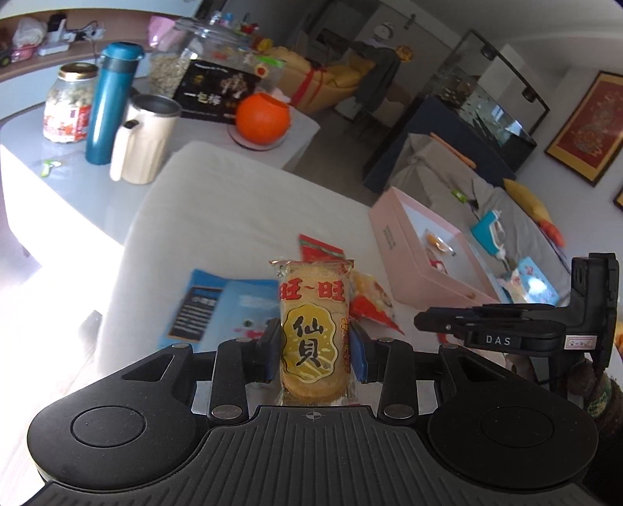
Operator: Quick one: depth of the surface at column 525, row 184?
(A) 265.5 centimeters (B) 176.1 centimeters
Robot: B
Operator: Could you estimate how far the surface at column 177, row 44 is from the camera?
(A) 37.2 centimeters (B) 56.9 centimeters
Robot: B
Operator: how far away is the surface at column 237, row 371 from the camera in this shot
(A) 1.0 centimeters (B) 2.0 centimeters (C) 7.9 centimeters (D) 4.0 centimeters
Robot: C
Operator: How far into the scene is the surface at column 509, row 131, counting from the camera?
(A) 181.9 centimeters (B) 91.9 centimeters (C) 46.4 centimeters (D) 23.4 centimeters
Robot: A
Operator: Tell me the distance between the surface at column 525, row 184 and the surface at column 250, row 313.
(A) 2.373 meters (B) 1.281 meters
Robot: A
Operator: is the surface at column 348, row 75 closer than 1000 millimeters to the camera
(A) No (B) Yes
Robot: A
